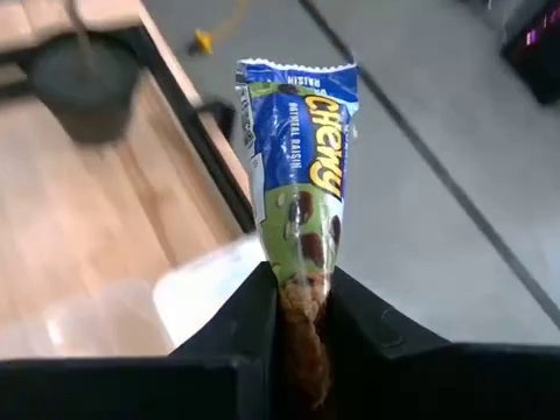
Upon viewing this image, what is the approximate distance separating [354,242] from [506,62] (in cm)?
169.7

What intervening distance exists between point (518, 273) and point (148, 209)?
5.452 ft

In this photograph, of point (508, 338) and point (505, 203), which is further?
point (505, 203)

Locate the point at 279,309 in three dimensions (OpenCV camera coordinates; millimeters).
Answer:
(0, 23, 89)

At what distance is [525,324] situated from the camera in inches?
59.81

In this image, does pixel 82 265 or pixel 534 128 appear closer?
pixel 82 265

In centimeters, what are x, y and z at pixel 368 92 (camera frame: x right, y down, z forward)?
(43.0, -57.7, 189.4)

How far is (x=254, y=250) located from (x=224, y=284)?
0.05 meters

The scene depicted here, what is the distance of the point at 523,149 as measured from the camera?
2.00 meters

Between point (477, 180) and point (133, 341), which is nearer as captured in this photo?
point (133, 341)

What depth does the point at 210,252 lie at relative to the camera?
0.44m

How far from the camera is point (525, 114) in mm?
2135

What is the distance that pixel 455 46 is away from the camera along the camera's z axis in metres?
2.27

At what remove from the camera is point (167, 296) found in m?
0.33

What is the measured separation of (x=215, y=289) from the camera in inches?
13.80

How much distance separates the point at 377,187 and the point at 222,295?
1.38 metres

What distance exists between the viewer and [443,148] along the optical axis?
6.063 ft

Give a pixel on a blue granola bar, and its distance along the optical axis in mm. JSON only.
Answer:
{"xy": [300, 140], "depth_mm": 101}
